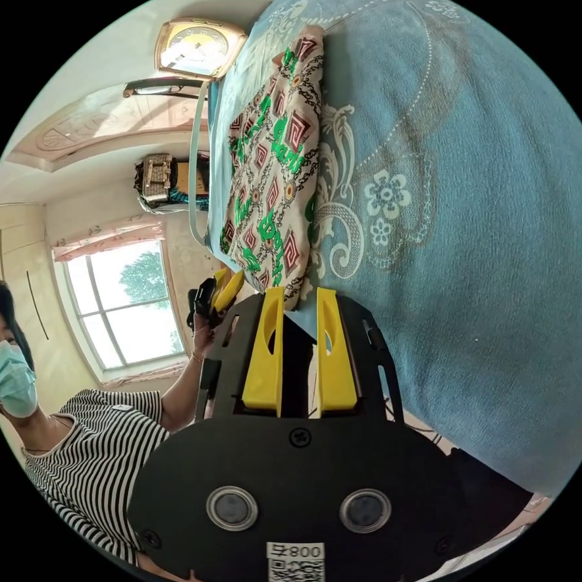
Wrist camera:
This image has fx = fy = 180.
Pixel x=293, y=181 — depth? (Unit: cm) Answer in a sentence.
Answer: From the viewpoint of this photo, pixel x=293, y=181 is 17.6 centimetres away.
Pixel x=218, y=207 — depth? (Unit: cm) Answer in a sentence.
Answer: From the viewpoint of this photo, pixel x=218, y=207 is 52.0 centimetres away.
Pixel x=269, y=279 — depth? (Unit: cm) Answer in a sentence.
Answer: From the viewpoint of this photo, pixel x=269, y=279 is 25.0 centimetres away.
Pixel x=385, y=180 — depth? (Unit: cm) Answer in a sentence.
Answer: From the viewpoint of this photo, pixel x=385, y=180 is 11.5 centimetres away.
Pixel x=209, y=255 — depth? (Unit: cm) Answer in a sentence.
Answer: From the viewpoint of this photo, pixel x=209, y=255 is 273.4 centimetres away.
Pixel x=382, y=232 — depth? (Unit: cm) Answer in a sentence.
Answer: From the viewpoint of this photo, pixel x=382, y=232 is 12.6 centimetres away.
